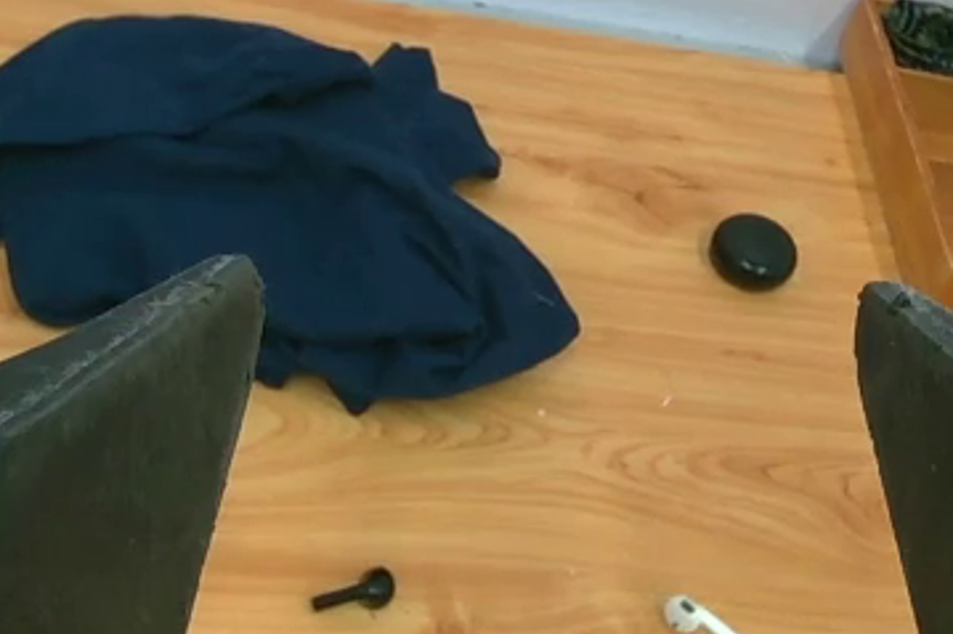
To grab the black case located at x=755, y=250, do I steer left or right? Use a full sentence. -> The side of the gripper that the black case located at x=755, y=250 is on is the right.
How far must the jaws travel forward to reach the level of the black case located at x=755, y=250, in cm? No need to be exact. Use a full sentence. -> Only counting the approach direction, the black case located at x=755, y=250 is forward of the fingertip plane by 25 centimeters.
